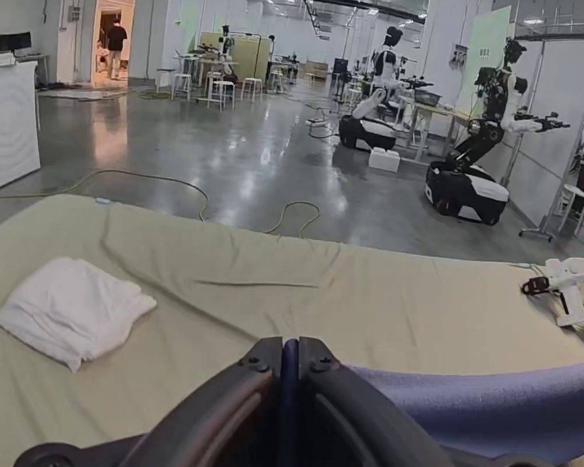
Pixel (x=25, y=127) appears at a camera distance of 175 cm.
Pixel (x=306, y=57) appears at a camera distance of 605 cm.
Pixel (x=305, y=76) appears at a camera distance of 604 cm.
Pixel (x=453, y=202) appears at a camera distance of 241 cm.
